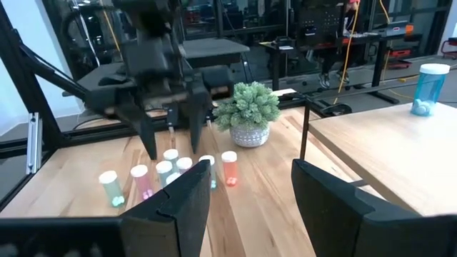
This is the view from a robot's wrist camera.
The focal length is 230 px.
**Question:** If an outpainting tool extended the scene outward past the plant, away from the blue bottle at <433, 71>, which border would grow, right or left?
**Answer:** left

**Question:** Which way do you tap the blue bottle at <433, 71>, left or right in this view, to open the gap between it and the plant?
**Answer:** right

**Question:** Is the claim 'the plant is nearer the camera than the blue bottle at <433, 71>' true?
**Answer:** no

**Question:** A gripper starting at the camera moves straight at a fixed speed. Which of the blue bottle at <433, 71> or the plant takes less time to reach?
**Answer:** the blue bottle

